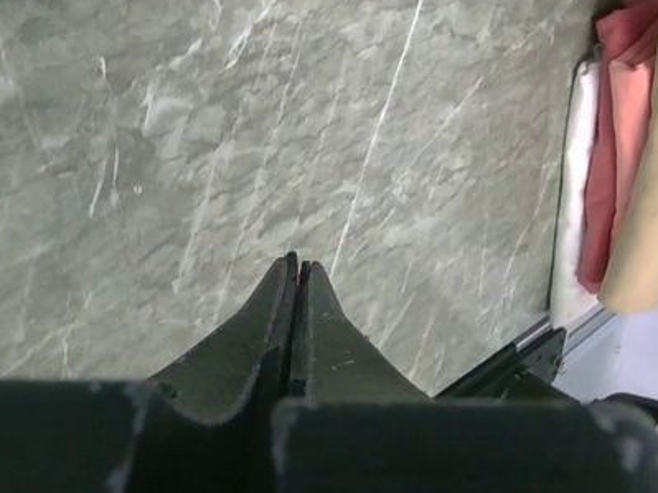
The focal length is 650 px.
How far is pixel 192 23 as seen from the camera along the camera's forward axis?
26.4 centimetres

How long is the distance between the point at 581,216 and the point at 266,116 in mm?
351

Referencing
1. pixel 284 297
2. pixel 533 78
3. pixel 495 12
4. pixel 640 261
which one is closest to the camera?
pixel 284 297

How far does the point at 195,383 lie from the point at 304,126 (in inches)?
10.29

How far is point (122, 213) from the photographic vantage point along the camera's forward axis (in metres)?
0.28

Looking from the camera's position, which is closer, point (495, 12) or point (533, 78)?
point (495, 12)

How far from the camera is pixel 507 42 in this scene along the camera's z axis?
1.386 ft

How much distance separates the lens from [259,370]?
8.5 centimetres

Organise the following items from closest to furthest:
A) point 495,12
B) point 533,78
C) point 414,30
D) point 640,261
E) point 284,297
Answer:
point 284,297, point 414,30, point 495,12, point 533,78, point 640,261

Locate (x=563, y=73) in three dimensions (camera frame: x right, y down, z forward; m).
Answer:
(0.181, -0.134, 0.488)

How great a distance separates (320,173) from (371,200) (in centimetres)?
5.1

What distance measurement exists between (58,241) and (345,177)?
16.2 cm

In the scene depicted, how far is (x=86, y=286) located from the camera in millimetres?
280

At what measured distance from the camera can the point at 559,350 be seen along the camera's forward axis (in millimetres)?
671

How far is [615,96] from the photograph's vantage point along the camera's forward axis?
46.9 centimetres

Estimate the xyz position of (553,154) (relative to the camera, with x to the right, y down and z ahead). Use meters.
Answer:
(0.185, -0.076, 0.527)

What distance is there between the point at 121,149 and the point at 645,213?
1.302 ft

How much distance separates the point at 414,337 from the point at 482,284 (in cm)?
8.1

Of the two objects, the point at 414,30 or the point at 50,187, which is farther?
the point at 414,30

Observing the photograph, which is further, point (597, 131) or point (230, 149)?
point (597, 131)

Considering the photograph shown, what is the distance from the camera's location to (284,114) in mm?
317

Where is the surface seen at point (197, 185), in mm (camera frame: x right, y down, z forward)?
(-61, -28, 298)

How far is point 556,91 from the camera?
1.615 ft
